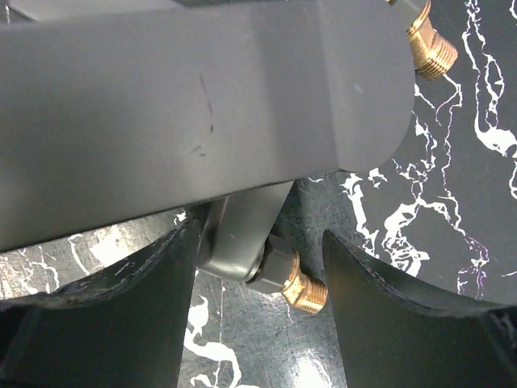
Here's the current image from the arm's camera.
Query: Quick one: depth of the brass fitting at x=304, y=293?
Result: ~0.174 m
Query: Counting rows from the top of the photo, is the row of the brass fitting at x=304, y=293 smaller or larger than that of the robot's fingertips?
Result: Larger
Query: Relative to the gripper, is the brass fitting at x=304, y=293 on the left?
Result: No
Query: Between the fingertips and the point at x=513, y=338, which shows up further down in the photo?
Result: The point at x=513, y=338
